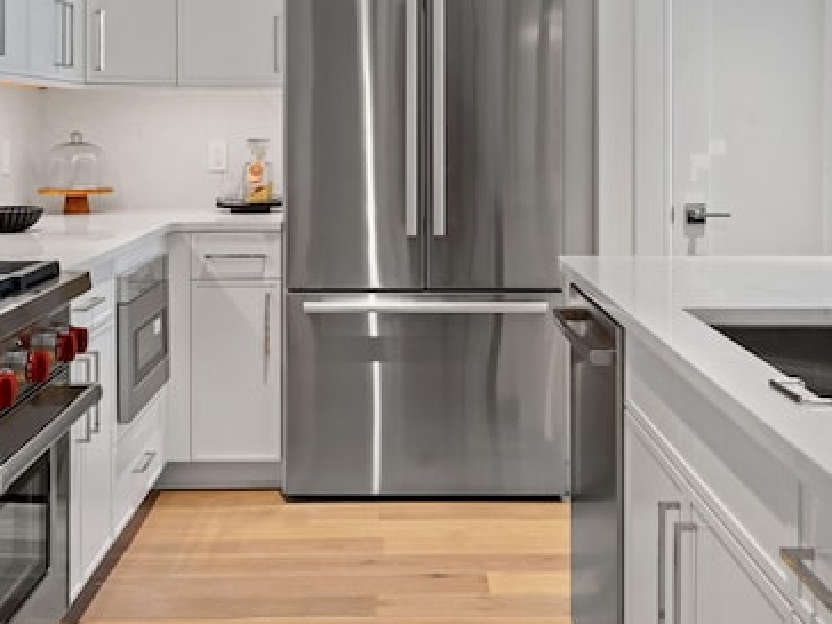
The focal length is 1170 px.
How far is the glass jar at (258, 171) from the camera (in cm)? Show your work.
Edge pixels: (258, 138), (258, 203)
True size ≈ 23.8 cm
Size in pixels = 203 - 138 = 65 px
Distance from the camera = focal length · true size / size in pixels = 1170 · 23.8 / 65 = 428.4 cm
